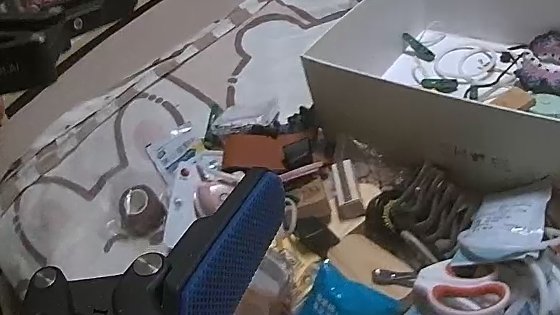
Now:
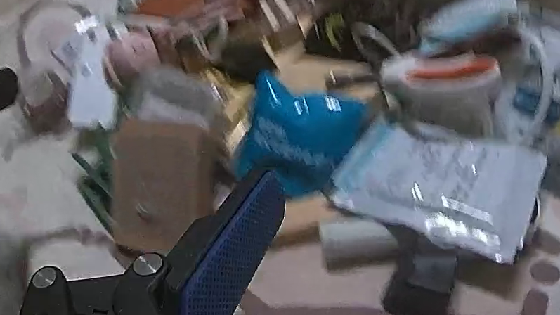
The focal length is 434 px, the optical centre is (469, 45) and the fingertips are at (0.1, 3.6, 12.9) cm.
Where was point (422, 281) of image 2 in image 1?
out of view
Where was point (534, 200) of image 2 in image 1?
out of view
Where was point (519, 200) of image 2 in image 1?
out of view
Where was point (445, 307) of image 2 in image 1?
out of view
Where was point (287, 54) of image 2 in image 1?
[350, 223]
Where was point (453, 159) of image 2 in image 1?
out of view
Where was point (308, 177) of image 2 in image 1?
out of view
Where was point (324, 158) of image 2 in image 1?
out of view
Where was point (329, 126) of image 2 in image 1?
[369, 314]
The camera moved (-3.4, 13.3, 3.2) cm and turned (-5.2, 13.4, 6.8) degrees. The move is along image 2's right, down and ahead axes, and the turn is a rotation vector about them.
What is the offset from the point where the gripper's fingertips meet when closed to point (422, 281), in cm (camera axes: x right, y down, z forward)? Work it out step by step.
In image 1: out of view, so can't triangulate
Depth by eye ≈ 16.6 cm
Right of the camera ≈ -2.0 cm
Down from the camera ≈ 10.1 cm
Offset = (right, down, depth) - fingertips = (-2.0, 10.1, 16.6) - (0.1, 3.6, 12.9) = (-2.1, 6.5, 3.7) cm
Would closing now pinch that exact spot? no
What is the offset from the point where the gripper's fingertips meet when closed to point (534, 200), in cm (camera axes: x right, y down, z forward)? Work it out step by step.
In image 1: out of view, so can't triangulate
Depth by eye ≈ 20.6 cm
Right of the camera ≈ 3.3 cm
Down from the camera ≈ 7.7 cm
Offset = (right, down, depth) - fingertips = (3.3, 7.7, 20.6) - (0.1, 3.6, 12.9) = (3.2, 4.1, 7.7) cm
Would closing now pinch that exact spot? no
